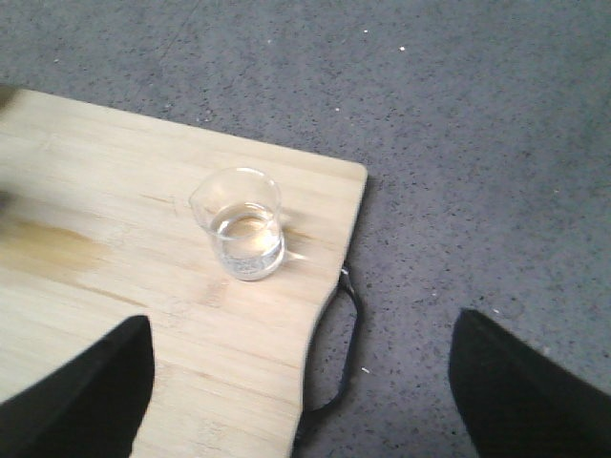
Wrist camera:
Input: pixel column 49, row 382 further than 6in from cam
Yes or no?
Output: No
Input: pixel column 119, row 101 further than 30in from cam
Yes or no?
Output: No
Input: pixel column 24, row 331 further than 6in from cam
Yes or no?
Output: Yes
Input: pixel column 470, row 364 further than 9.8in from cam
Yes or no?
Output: No
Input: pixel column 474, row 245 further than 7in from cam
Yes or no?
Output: Yes
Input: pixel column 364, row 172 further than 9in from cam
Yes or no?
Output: Yes
